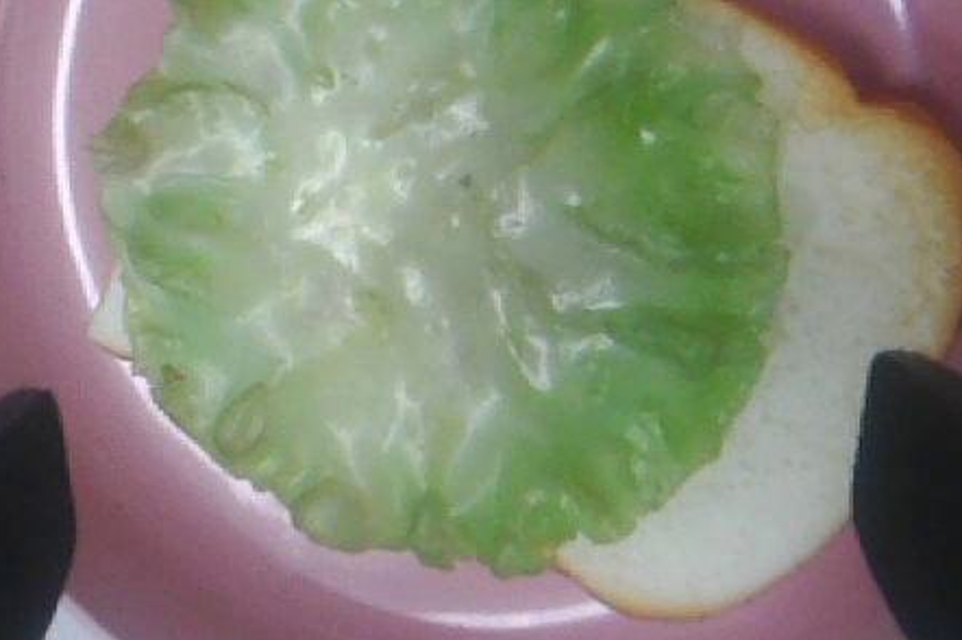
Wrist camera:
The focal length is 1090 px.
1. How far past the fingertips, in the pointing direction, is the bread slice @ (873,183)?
4.4 centimeters
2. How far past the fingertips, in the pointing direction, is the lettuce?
5.7 centimeters
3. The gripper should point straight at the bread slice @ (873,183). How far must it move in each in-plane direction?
right 6.3 centimeters, up 1.4 centimeters
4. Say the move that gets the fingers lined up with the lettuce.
right 0.2 centimeters, up 0.3 centimeters
